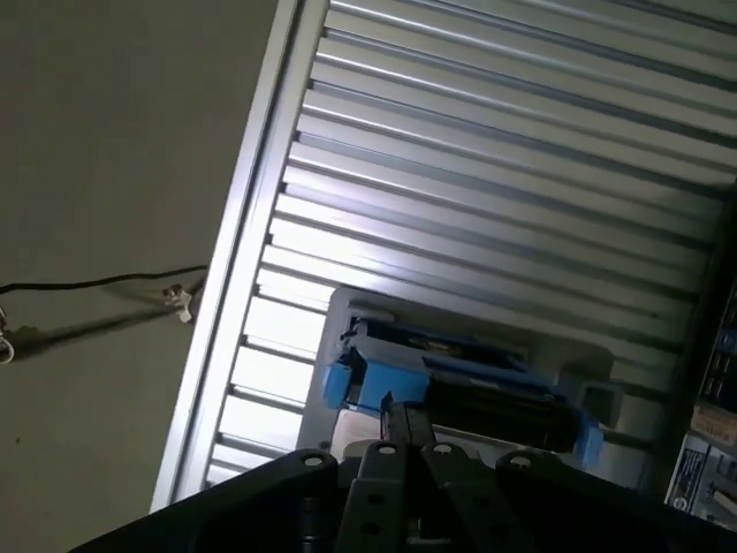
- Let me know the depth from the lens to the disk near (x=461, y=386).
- 19.2 centimeters
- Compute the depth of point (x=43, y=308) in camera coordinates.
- 111.5 centimeters
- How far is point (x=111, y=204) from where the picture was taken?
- 110.9 centimeters
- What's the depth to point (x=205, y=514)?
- 8.2 centimeters
